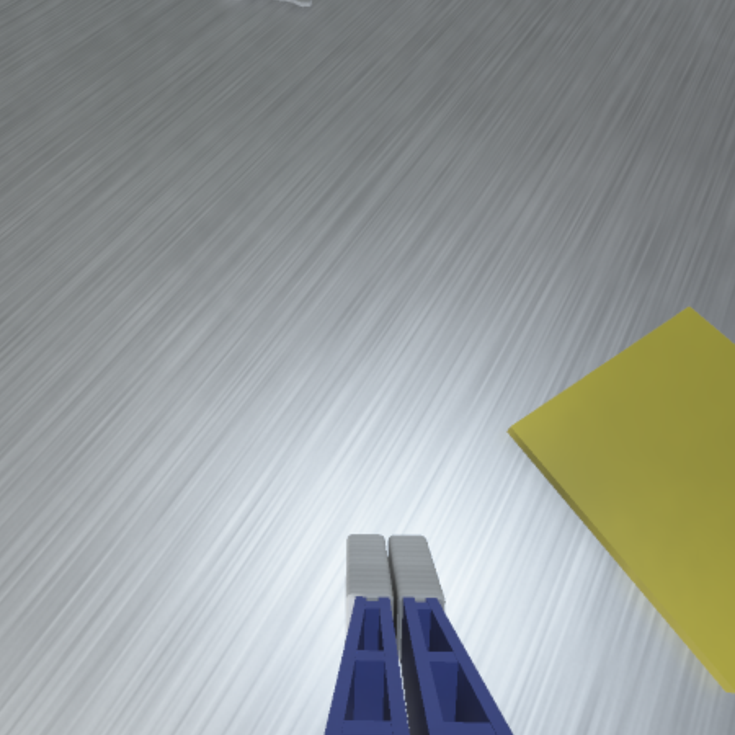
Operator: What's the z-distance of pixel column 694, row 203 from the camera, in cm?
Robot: around 17.8 cm
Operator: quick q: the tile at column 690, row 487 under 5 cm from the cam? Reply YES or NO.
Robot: NO
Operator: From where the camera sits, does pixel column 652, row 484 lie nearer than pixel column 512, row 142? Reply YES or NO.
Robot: YES
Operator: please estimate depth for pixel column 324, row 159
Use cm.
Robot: around 18.8 cm
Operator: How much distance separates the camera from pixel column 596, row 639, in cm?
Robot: around 11.5 cm
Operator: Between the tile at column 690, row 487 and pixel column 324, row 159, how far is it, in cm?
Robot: around 15.8 cm
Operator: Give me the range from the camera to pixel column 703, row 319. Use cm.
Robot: around 15.1 cm
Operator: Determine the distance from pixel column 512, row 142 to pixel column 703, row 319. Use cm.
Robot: around 9.4 cm
